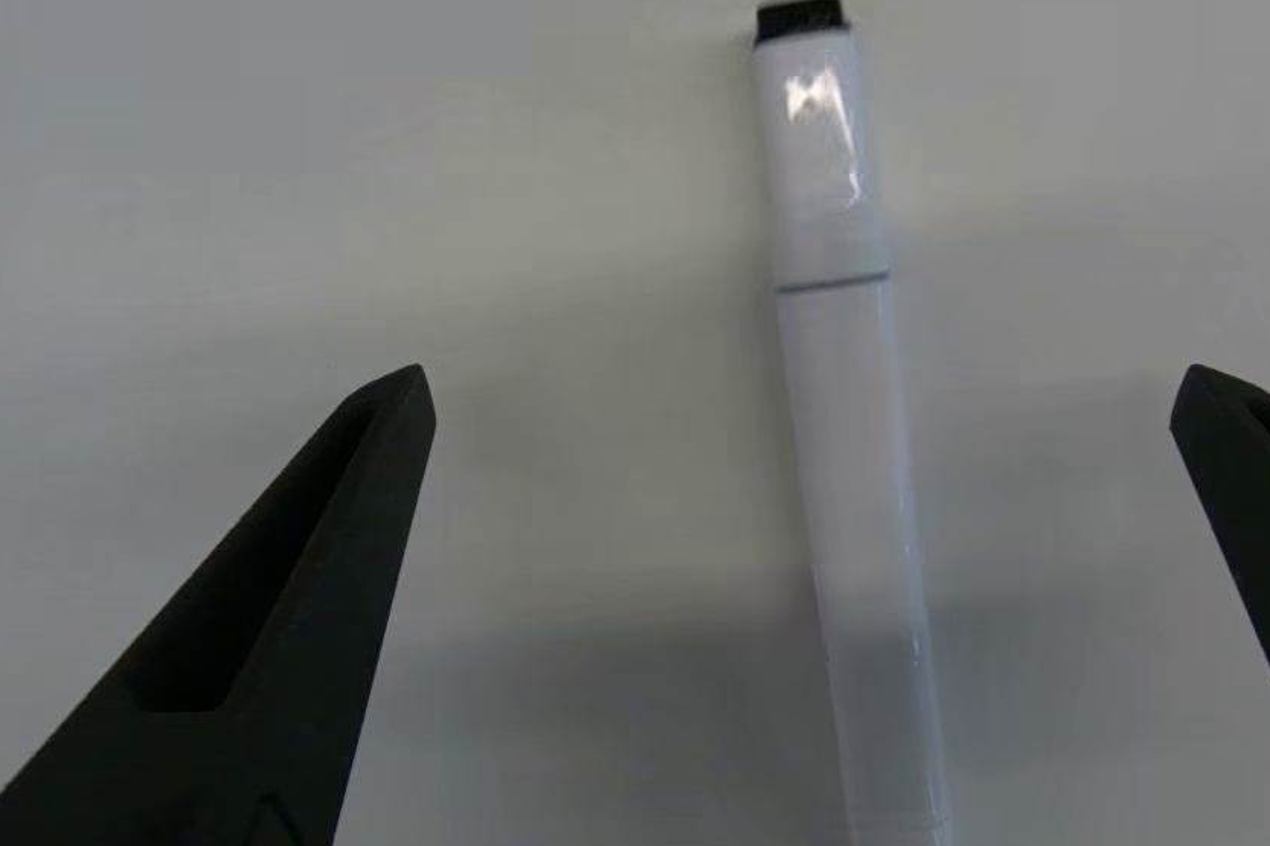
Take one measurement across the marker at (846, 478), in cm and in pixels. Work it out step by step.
True size: about 1.7 cm
Endpoints: (800, 484), (910, 471)
Size in the image = sqrt((910 - 800)^2 + (484 - 471)^2) = 111 px
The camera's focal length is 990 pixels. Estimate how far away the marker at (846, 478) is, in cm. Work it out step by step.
Distance from the camera = focal length * true size / size in the image = 990 * 1.7 / 111 = 15.2 cm
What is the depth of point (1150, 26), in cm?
13.8
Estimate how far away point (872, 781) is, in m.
0.157
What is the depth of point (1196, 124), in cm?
14.0
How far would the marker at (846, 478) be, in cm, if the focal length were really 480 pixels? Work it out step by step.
Distance from the camera = focal length * true size / size in the image = 480 * 1.7 / 111 = 7.4 cm
